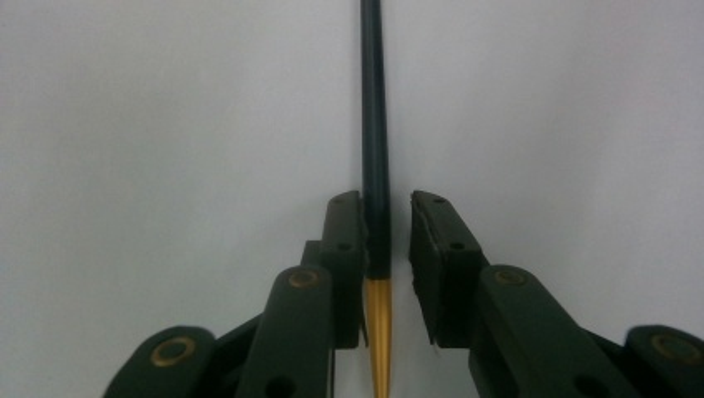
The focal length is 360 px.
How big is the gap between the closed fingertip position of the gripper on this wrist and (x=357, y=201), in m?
0.025

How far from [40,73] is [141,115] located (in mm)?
32

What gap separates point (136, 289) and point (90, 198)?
0.101 ft

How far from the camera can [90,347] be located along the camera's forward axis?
0.352ft

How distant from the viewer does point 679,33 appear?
11.6 centimetres

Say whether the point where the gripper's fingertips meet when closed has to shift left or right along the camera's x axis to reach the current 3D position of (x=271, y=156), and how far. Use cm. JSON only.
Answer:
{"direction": "left", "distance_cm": 3.5}

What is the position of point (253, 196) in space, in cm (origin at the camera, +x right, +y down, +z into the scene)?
(-3.0, -0.1, 11.0)

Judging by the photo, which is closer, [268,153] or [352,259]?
[352,259]

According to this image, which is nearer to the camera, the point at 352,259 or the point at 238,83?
the point at 352,259

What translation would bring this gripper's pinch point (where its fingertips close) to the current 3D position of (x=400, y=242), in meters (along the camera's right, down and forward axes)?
(0.003, 0.005, -0.016)

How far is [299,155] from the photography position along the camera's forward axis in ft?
0.362

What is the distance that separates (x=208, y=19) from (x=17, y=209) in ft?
0.266

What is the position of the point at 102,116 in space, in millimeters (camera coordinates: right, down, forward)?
(-75, -25, 108)

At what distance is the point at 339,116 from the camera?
11.1 cm

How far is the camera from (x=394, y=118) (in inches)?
4.39

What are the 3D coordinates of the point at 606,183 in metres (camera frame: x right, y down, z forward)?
(0.082, -0.005, 0.115)

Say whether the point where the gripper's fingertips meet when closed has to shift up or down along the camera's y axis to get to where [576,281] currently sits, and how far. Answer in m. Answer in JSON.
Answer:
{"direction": "down", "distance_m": 0.020}

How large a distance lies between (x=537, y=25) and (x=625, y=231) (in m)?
0.072

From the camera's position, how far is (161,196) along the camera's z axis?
10.8 cm

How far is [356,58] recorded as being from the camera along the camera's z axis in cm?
11.1

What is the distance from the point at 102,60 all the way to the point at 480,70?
116 millimetres

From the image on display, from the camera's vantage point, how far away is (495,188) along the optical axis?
0.371ft

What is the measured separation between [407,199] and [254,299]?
0.182ft

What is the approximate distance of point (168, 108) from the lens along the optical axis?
10.9cm

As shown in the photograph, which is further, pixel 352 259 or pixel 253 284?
pixel 253 284
